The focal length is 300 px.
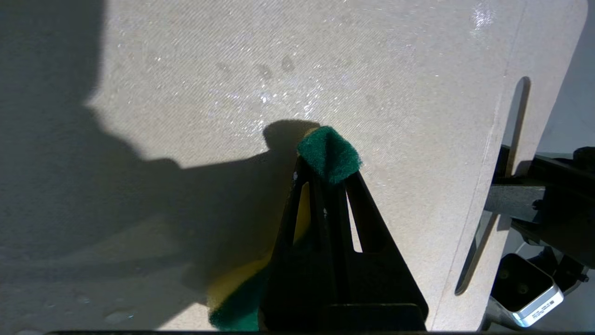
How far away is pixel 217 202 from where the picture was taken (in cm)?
13.1

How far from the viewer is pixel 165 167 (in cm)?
11.6

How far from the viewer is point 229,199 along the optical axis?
0.13 meters
